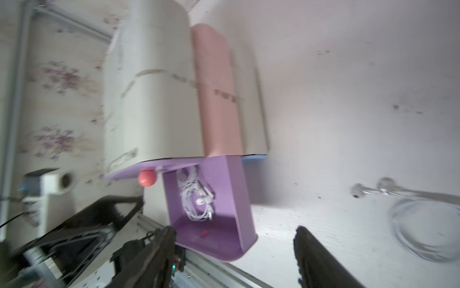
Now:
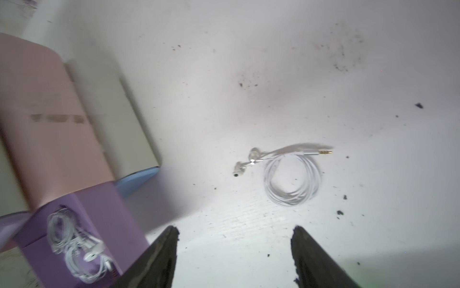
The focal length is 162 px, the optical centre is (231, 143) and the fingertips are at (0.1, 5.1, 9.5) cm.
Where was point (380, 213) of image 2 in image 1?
out of view
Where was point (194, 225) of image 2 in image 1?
[282, 219]
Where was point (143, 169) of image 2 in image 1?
[259, 153]
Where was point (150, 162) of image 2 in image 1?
[262, 149]
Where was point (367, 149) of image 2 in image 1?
out of view
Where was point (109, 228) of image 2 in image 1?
[235, 191]
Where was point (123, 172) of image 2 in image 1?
[247, 150]
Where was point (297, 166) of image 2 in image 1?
[449, 220]
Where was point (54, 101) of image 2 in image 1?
[225, 81]
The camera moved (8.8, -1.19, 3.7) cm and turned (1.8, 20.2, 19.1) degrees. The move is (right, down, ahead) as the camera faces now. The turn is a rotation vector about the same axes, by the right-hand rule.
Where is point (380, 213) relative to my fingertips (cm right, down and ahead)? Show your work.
Match in image 1: out of view, so can't triangulate
Estimated depth ≈ 17.3 cm
Right of the camera ≈ 16.0 cm
Down from the camera ≈ 7.1 cm
Offset = (right, down, depth) − fingertips = (16.0, 7.1, 17.3) − (0.1, 5.1, 9.5) = (15.9, 2.0, 7.8) cm
Between the fingers? no
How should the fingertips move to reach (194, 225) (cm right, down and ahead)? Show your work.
Match in image 1: (282, 219)
Lens distortion: small
With the camera's turn undone = (282, 219) rotated by (-1.8, -20.2, -19.1) degrees = (246, 209)
Parallax in x = 246 − 194 = 52 px
Pixels from centre = 246 − 231 = 15 px
Depth = (focal length × move right − pixels from centre × move ahead) / parallax = (162 × 8.8 − 15 × 3.7) / 52 = (1425.6 − 55.5) / 52 = 1370.1 / 52 = 26.3 cm
Right of the camera ≈ -6.1 cm
Down from the camera ≈ 12.5 cm
Offset = (right, down, depth) − fingertips = (-6.1, 12.5, 26.3) − (0.1, 5.1, 9.5) = (-6.2, 7.4, 16.8) cm
Between the fingers? no
